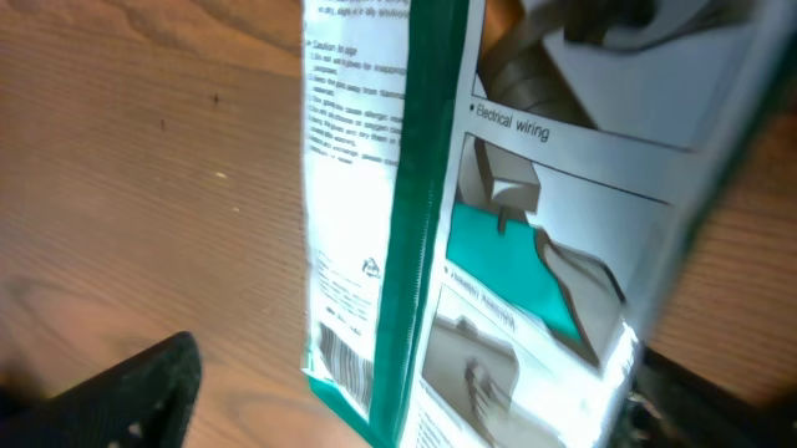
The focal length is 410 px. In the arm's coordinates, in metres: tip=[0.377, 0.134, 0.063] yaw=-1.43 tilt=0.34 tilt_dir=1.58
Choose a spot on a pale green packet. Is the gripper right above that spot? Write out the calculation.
Pale green packet: pixel (499, 240)
Where the gripper would land: (446, 267)
Error right in the image ~ 0.017 m
Error up in the image ~ 0.014 m
Image right, in the arm's axes = (cos(yaw), sin(yaw)) = (cos(-1.43), sin(-1.43)) = (0.140, -0.990)
Image up, in the arm's axes = (-sin(yaw), cos(yaw)) = (0.990, 0.140)
Move = error right * image right + error up * image up = 0.017 * (0.140, -0.990) + 0.014 * (0.990, 0.140) = (0.016, -0.015) m
Target = tip + move = (0.377, 0.134) + (0.016, -0.015) = (0.393, 0.119) m
Length of the move = sqrt(0.016**2 + (-0.015)**2) = 0.022 m
Lined up (within 0.02 m)? 0.022 >= 0.02, so no
